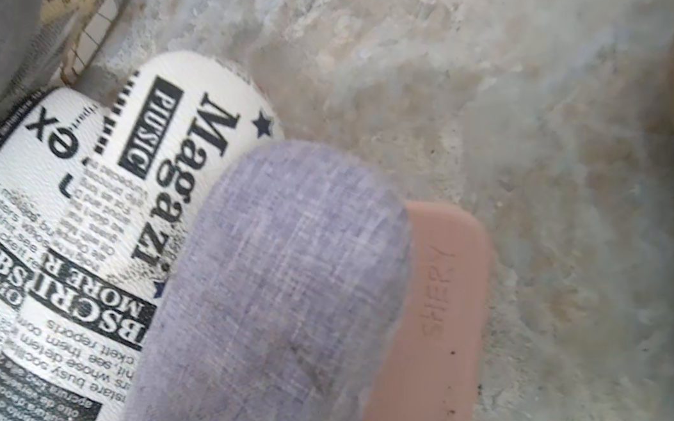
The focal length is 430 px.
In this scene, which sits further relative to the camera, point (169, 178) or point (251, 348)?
point (169, 178)

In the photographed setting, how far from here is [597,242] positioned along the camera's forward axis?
0.177 m

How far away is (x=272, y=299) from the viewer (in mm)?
95

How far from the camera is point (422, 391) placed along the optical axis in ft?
0.410

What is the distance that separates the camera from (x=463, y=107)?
0.187m

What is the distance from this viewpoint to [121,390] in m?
0.126

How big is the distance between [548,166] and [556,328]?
0.053m

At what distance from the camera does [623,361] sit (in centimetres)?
16.8

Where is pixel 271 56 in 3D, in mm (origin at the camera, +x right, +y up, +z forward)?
(-29, 58, 192)

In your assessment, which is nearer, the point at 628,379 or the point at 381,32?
the point at 628,379

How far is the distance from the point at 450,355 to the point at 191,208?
0.086m

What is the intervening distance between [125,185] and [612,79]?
6.66 inches

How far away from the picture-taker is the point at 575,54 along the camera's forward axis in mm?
191

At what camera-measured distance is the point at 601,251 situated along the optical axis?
17.6 centimetres

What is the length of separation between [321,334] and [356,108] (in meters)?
0.113

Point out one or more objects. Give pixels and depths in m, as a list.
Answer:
- pink case (437, 354): 0.129 m
- lavender case (257, 354): 0.093 m

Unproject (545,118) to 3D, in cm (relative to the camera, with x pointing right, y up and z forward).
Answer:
(6.9, 2.7, 18.6)
